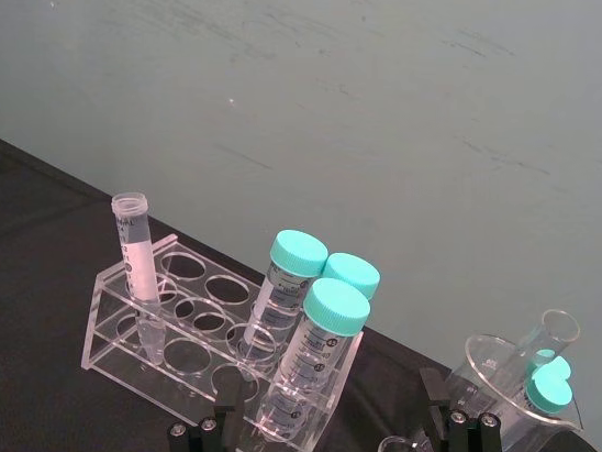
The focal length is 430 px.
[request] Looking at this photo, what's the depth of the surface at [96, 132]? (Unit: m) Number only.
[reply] 0.872
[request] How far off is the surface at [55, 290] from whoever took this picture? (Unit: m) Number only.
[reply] 0.330
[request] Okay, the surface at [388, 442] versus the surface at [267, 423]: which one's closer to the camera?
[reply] surface at [267, 423]
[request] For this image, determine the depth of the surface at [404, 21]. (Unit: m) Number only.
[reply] 0.638
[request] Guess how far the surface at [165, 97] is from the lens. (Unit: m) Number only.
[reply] 0.804
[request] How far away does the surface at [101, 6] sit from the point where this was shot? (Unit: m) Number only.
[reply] 0.778
